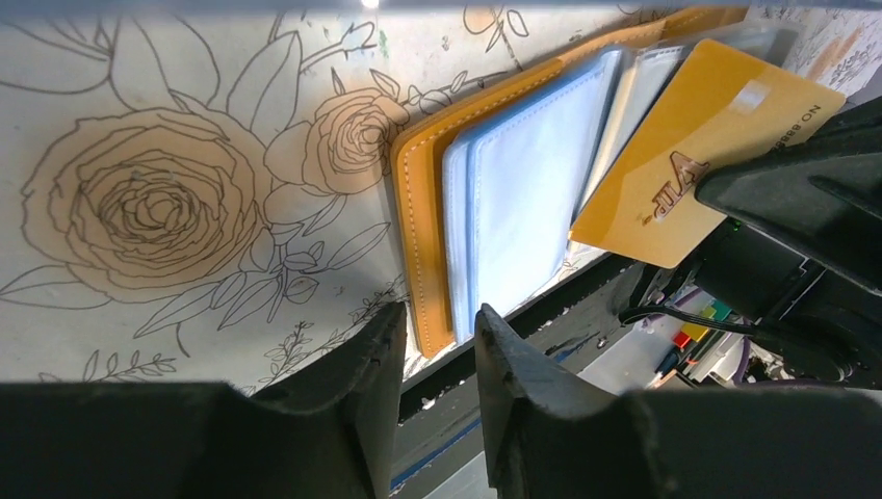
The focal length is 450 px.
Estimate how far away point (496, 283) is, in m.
0.172
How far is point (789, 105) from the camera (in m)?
0.142
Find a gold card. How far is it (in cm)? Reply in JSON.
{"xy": [736, 108], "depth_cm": 14.6}
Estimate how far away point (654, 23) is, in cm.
14.4
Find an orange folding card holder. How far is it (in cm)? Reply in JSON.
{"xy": [420, 145], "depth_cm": 10.7}
